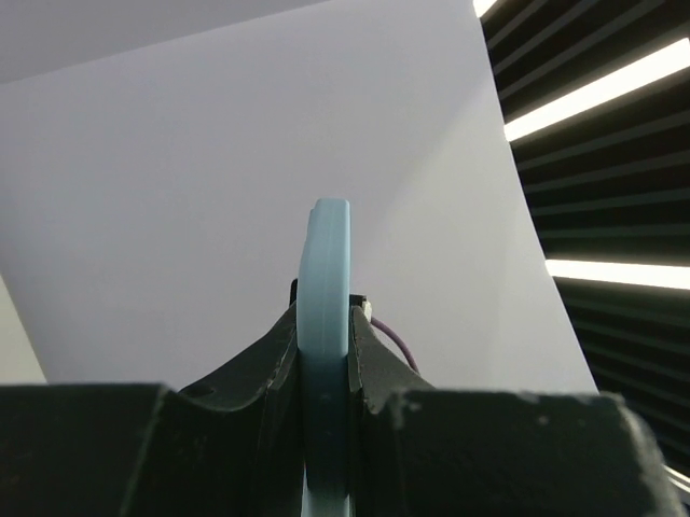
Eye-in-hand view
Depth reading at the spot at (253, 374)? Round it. roughly 3 inches
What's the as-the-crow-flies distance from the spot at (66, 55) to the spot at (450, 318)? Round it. roughly 31 inches
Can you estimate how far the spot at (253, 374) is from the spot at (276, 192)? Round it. roughly 27 inches
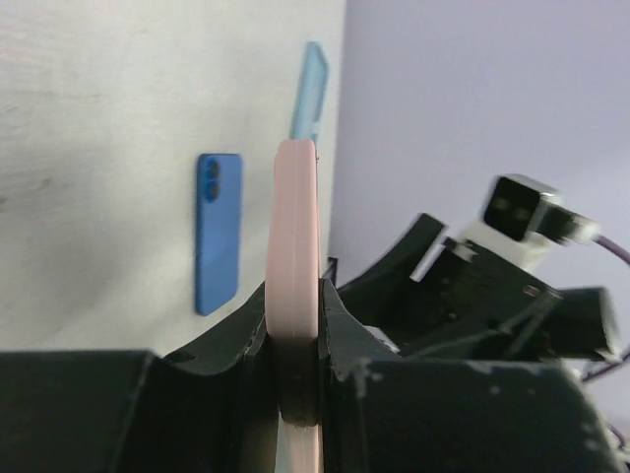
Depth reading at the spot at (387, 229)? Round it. roughly 32 inches
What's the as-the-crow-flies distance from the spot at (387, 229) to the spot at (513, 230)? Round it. roughly 21 inches
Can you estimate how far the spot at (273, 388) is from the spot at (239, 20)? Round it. roughly 14 inches
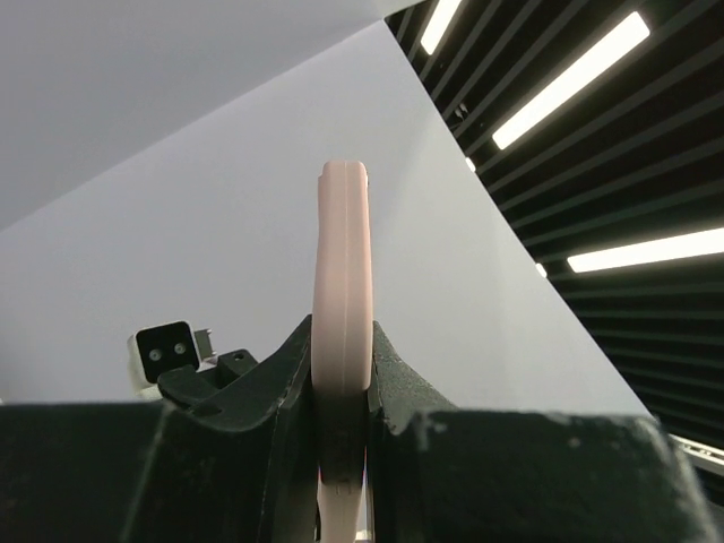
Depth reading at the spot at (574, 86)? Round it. roughly 80 inches
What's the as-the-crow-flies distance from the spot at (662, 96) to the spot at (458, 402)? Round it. roughly 66 inches
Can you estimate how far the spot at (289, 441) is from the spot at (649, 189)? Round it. roughly 96 inches
